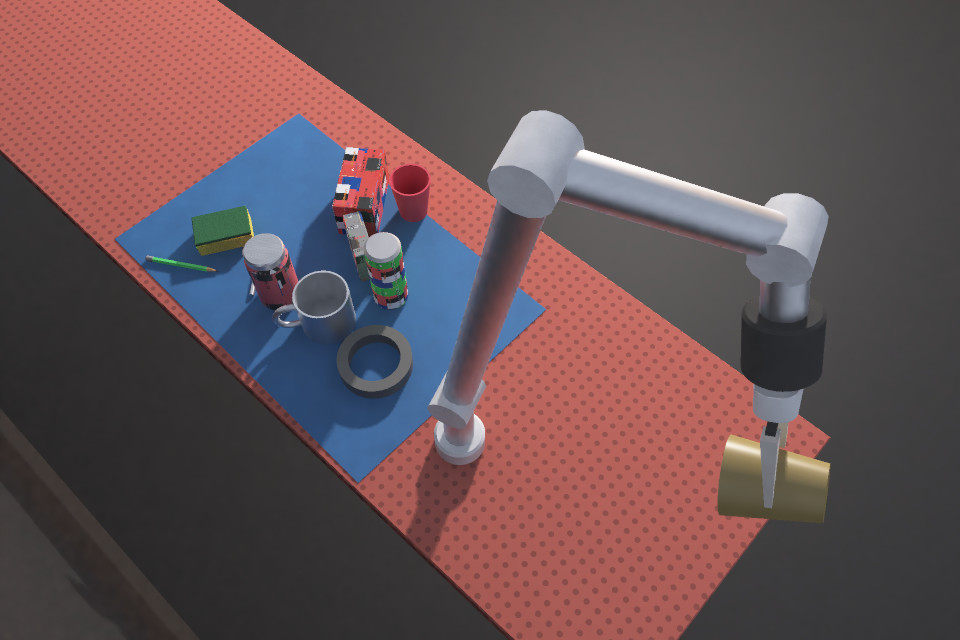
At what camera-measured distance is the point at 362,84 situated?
8.955ft

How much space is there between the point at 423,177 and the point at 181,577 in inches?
46.48

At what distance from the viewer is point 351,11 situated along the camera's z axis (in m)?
2.914

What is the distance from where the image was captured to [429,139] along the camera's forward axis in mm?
2604

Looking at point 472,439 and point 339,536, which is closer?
point 472,439

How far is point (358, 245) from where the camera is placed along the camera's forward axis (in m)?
1.245

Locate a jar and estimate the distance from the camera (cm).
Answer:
(270, 270), 117.8 cm

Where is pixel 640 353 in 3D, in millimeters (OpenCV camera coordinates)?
(238, 50, 1227)

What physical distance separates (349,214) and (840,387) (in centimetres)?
147.8

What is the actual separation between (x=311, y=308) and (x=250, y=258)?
13.5 cm

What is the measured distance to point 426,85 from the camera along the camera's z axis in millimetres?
2725

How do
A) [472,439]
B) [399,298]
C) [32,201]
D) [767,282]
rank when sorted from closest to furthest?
[767,282], [472,439], [399,298], [32,201]

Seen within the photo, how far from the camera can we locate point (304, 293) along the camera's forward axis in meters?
1.227

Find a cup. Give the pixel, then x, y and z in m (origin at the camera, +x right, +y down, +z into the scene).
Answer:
(790, 487), at (0.302, 0.163, 0.807)

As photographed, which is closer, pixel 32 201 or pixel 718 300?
pixel 718 300

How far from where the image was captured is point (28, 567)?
1006mm

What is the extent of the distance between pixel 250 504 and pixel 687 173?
1.576m

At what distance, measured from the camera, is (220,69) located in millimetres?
1538

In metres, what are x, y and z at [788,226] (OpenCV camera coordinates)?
(0.250, -0.076, 0.670)
